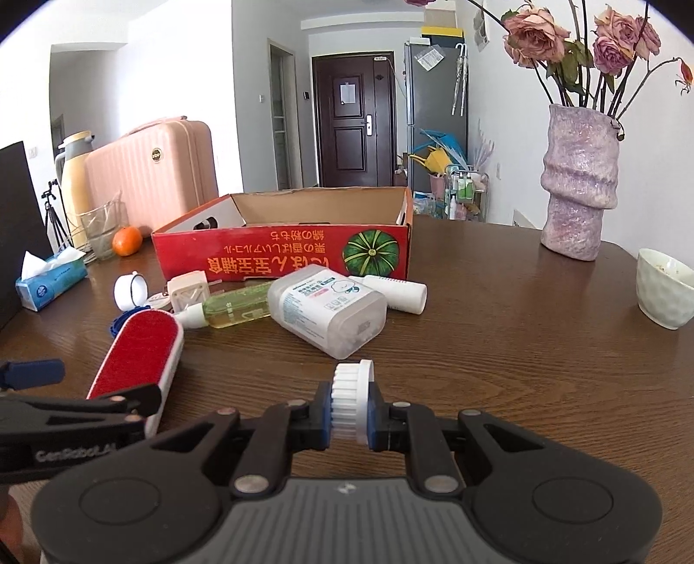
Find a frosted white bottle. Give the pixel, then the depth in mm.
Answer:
(328, 310), 239 mm

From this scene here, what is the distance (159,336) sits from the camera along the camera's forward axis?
0.727ft

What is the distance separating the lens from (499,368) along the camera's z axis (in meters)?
0.234

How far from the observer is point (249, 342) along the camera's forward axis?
277mm

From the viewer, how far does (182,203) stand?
1.743ft

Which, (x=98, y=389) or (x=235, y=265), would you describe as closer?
(x=98, y=389)

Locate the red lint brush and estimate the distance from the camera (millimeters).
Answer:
(139,354), 201 millimeters

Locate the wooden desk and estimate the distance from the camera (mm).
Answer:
(499, 347), 256 mm

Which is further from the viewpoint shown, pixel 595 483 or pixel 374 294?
pixel 374 294

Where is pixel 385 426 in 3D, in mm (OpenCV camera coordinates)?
(11, 34, 92)

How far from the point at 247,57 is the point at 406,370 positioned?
3309 millimetres

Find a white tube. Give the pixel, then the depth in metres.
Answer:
(397, 293), 0.296 metres

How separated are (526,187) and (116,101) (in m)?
3.886

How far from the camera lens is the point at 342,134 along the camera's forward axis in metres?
4.207

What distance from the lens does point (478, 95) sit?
6.095 feet

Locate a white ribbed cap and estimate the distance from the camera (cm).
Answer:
(350, 401), 12.1 cm

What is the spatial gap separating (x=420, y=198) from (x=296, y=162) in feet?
6.276

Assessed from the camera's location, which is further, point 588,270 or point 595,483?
point 588,270

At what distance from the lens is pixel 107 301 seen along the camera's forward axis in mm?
366

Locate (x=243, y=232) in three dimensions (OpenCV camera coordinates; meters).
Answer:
(-0.116, -0.091, 0.339)

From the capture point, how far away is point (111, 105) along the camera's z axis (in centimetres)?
227.5

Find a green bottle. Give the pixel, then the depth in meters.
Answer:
[234, 307], 0.285 meters

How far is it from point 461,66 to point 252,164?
218.2cm
